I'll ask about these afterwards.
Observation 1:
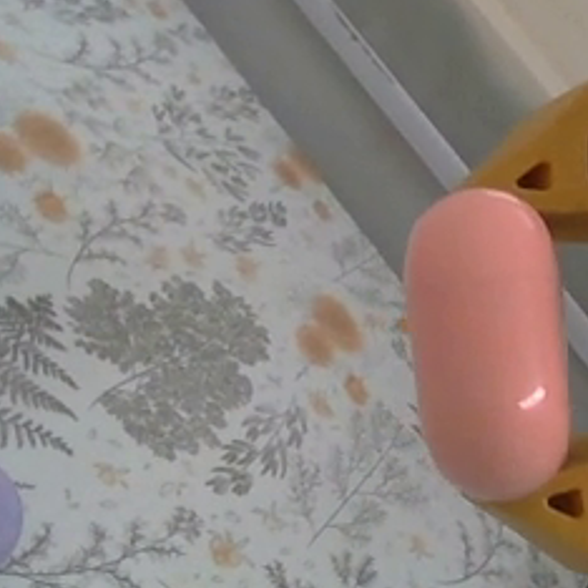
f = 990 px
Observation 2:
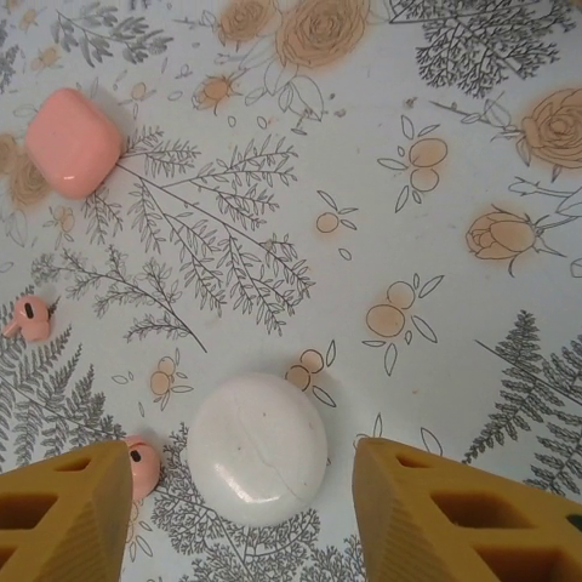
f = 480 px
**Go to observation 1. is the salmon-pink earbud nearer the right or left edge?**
right

